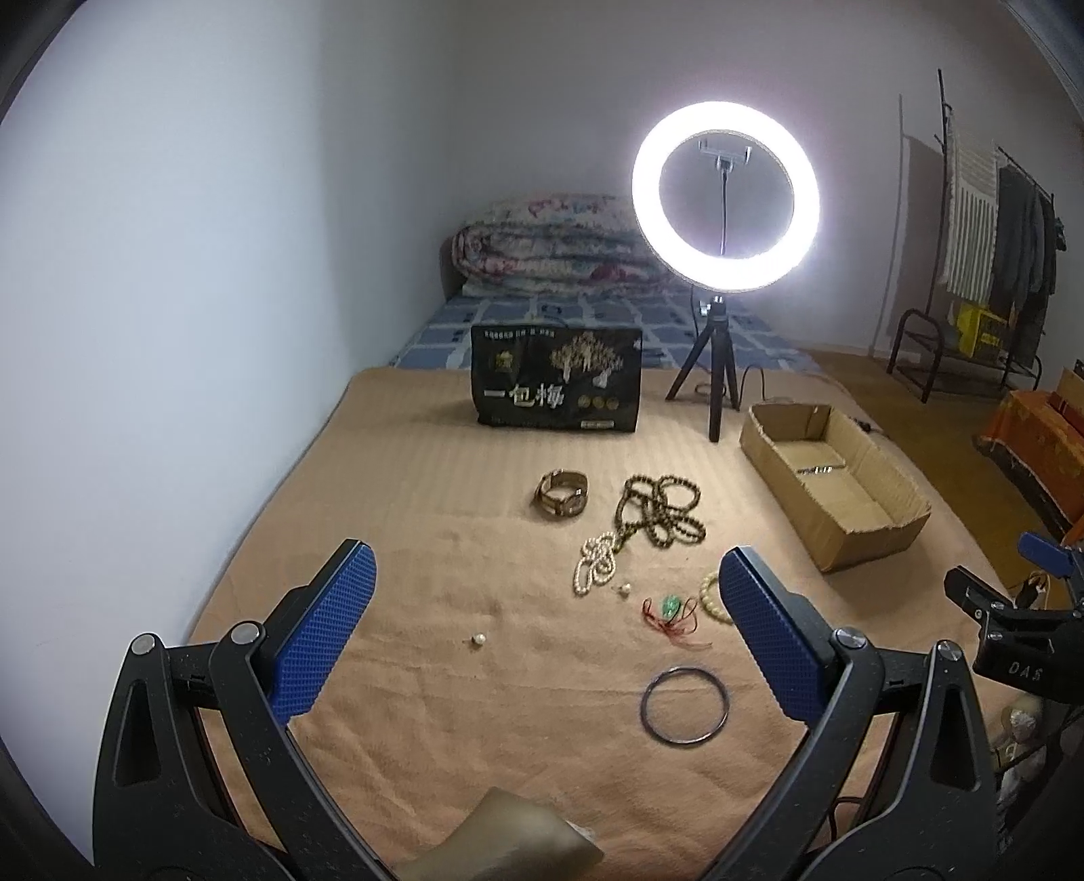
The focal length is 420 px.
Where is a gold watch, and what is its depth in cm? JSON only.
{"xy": [561, 493], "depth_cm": 47.8}
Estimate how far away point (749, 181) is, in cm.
42.8
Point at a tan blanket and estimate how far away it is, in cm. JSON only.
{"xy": [433, 514], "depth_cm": 44.5}
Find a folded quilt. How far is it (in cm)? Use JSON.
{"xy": [549, 250], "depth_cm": 120.9}
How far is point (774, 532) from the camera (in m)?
0.404
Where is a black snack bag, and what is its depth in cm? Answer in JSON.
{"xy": [556, 386], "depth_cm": 57.2}
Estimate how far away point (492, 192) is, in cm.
148.9
